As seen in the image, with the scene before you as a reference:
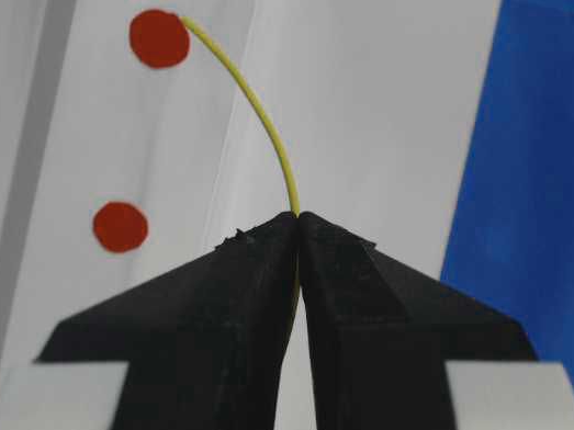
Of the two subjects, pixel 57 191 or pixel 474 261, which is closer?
pixel 57 191

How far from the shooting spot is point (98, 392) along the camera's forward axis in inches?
2.62

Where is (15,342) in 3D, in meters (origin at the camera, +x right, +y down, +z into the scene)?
(-0.085, 0.040, 0.219)

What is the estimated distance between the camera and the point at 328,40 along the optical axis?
0.232 meters

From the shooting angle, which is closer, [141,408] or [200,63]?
[141,408]

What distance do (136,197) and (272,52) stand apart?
0.215 feet

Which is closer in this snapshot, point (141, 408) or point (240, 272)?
point (141, 408)

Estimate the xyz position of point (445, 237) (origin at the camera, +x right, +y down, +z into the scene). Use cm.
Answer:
(5.6, 0.8, 24.8)

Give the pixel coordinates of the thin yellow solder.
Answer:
(261, 116)

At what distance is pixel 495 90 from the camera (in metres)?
0.248

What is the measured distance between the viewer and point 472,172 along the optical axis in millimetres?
251

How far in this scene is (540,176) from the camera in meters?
0.253

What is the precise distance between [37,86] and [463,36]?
0.140m

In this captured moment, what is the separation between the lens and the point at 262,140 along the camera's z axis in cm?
23.3

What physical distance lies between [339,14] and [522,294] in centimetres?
12.1

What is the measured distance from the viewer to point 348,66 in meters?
0.234

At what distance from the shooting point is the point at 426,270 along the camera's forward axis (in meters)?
0.247
